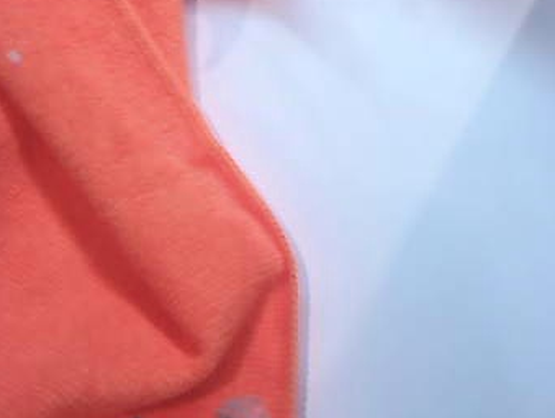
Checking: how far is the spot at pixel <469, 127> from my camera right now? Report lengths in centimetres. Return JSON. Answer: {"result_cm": 27.3}
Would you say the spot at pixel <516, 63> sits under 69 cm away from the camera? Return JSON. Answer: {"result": true}
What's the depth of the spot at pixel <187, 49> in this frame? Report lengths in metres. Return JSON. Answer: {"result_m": 0.293}
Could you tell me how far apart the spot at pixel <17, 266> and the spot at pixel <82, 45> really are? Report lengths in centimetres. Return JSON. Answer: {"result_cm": 8.3}
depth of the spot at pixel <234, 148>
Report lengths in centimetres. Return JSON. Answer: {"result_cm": 27.7}
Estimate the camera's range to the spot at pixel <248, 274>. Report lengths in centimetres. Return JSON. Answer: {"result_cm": 24.0}
